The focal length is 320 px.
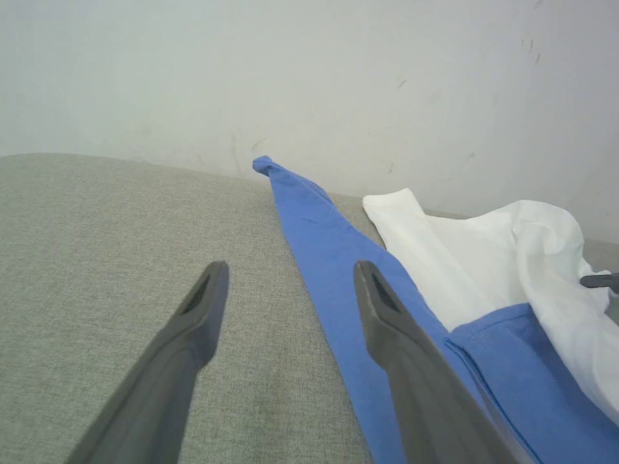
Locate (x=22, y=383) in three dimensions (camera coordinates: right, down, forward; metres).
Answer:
(-0.143, 0.075, 0.150)

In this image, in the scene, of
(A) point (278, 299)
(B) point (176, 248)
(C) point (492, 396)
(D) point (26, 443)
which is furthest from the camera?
(B) point (176, 248)

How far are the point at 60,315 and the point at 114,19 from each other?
1.357 feet

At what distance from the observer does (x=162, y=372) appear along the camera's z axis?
0.064m

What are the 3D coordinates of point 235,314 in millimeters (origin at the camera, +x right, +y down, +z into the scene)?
(-47, 52, 202)

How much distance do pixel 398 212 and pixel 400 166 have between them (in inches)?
9.18

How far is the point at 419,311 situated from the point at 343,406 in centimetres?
7.5

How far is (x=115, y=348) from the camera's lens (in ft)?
0.558

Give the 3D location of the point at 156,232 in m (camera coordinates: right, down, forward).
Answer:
(-0.125, 0.000, 0.256)

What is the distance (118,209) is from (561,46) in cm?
58.4

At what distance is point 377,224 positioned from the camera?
0.327 meters

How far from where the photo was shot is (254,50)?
0.425 meters

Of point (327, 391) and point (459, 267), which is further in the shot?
point (459, 267)

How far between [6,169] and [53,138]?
0.223 metres

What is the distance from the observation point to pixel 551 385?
184mm

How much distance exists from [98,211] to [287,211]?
16.5 centimetres

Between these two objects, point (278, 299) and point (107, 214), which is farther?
point (107, 214)

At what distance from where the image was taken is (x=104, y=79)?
449 mm

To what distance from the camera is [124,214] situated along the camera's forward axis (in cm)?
27.0

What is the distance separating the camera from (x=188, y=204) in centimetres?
30.4

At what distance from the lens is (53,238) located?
0.232 m

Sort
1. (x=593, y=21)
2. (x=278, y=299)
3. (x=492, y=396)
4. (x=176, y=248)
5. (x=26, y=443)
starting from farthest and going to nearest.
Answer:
(x=593, y=21) > (x=176, y=248) > (x=278, y=299) > (x=492, y=396) > (x=26, y=443)
